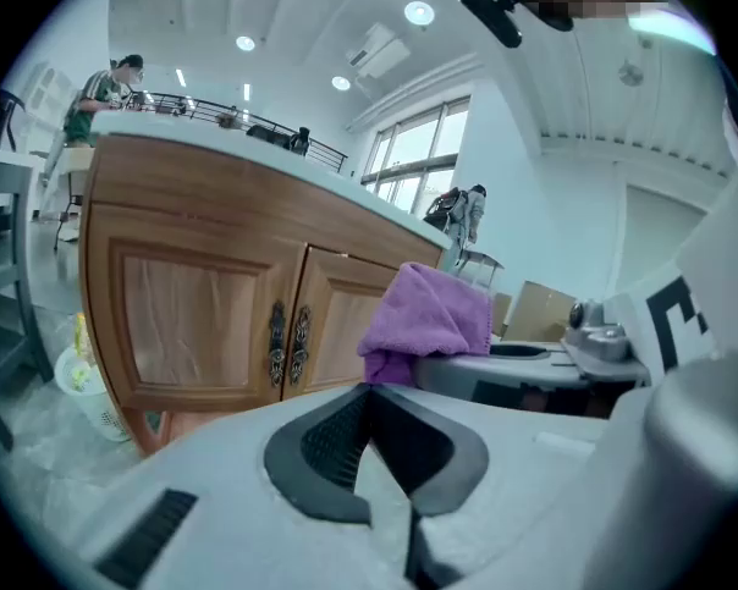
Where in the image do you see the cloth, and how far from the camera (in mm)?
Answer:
(x=428, y=323), 113 mm
